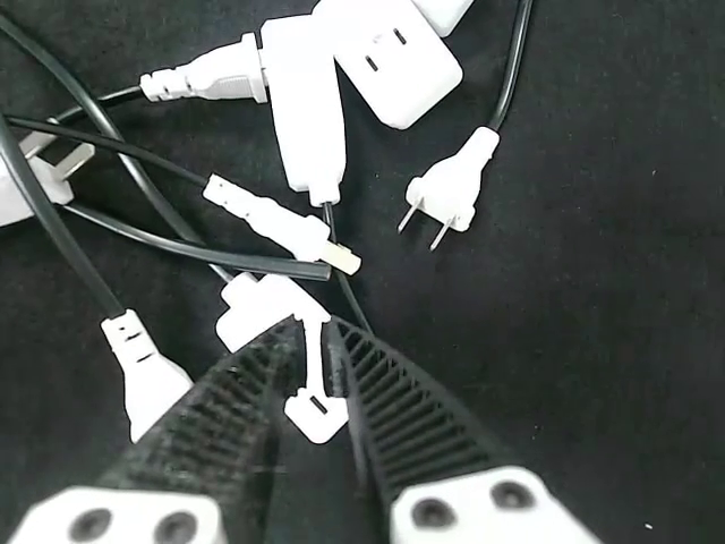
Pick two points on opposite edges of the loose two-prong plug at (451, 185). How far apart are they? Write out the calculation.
Real size ≈ 2.0 cm
Opposite edges: (421, 176), (478, 194)
Size in the image = sqrt((478 - 421)^2 + (194 - 176)^2) = 60 px
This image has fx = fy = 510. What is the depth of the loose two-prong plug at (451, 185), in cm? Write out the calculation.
Distance = focal length * real size / size in the image = 510 * 2.0 / 60 = 17.0 cm
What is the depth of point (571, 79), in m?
0.198
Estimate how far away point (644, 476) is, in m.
0.183
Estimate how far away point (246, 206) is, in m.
0.158
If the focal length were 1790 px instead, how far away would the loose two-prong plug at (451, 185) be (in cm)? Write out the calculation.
Distance = focal length * real size / size in the image = 1790 * 2.0 / 60 = 59.7 cm
